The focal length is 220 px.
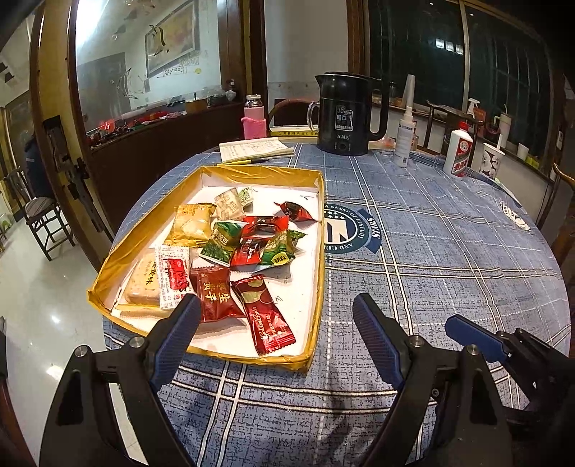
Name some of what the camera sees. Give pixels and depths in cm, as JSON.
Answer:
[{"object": "black electric kettle", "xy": [347, 113], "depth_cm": 49.8}, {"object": "dark red candy packet", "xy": [264, 314], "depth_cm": 18.6}, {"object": "biscuit pack", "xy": [144, 282], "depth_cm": 20.0}, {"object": "white-and-red sachet", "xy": [173, 275], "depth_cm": 19.0}, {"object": "gold tray", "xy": [230, 171], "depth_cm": 39.1}, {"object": "red peanut-candy packet", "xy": [215, 293], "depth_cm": 18.1}]

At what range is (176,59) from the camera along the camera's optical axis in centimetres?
104.6

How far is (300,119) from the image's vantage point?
1699mm

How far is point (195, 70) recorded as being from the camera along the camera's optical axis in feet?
3.96

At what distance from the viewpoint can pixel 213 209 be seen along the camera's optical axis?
12.29 inches

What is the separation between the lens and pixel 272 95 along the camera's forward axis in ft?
5.89

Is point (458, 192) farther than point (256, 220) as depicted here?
Yes

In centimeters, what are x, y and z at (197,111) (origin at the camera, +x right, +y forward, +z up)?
(-54.1, 127.3, 84.5)

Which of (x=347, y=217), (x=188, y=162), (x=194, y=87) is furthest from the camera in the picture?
(x=194, y=87)

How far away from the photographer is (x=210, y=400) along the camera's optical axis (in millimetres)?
134

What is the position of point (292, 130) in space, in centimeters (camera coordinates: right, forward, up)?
(6.6, 83.1, 42.9)

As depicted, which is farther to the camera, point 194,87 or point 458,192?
point 194,87

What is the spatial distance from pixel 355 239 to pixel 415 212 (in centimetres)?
16.1

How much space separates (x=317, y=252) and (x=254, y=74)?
1.91 meters

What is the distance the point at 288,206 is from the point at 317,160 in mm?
280

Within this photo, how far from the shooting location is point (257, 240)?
25.6 centimetres

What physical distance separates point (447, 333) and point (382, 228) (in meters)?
0.21

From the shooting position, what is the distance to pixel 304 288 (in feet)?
0.72
